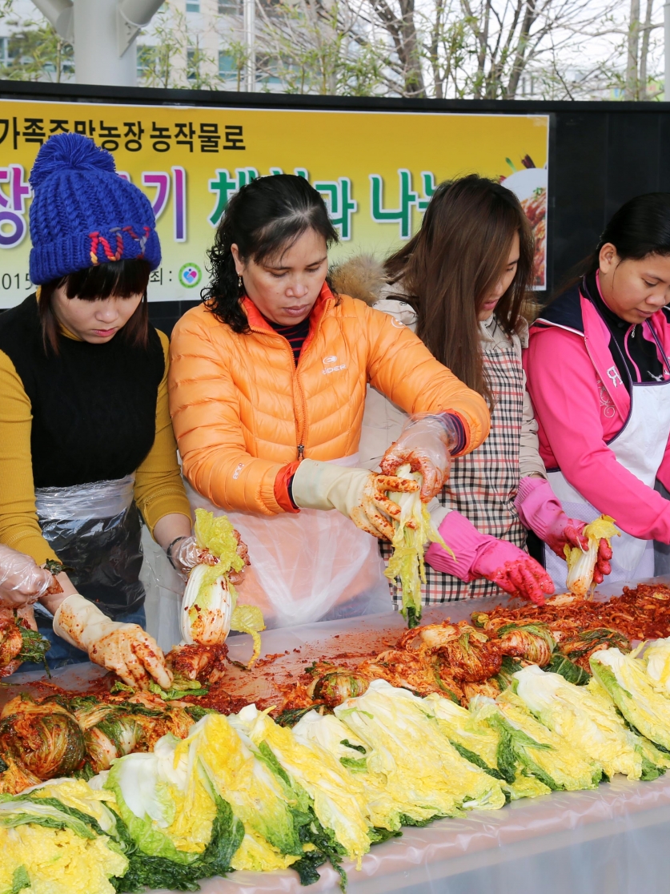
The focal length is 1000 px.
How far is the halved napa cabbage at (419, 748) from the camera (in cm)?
178.2
